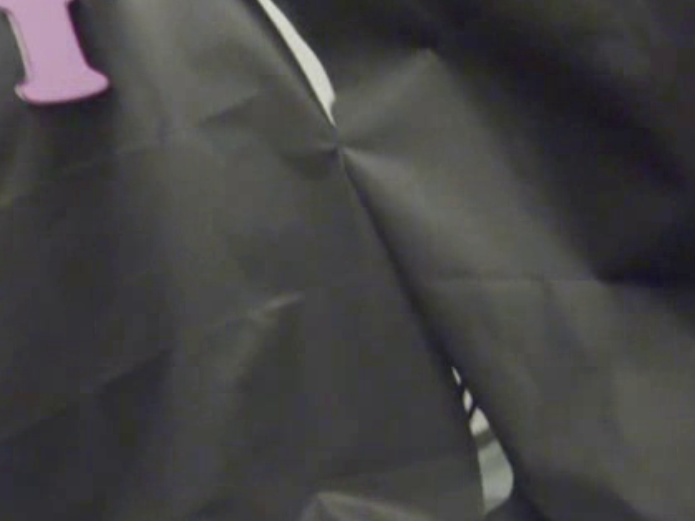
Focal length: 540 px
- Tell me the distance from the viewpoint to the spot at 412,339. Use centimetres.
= 96.1
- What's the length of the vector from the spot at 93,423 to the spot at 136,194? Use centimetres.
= 47.8
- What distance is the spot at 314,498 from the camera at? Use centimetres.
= 94.9
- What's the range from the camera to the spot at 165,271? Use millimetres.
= 899
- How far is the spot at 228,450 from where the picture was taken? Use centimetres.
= 90.3
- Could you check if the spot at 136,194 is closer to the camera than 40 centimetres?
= no
